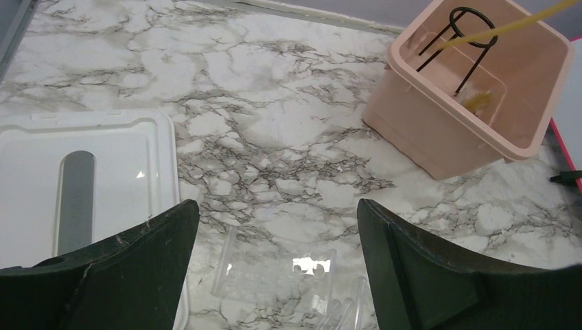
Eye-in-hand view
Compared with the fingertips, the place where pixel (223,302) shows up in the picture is lower.
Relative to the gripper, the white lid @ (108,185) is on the left.
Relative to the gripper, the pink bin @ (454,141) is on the right.
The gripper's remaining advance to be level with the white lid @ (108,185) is 129 mm.
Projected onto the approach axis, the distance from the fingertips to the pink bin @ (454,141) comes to 192 mm.
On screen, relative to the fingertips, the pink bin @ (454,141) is higher.
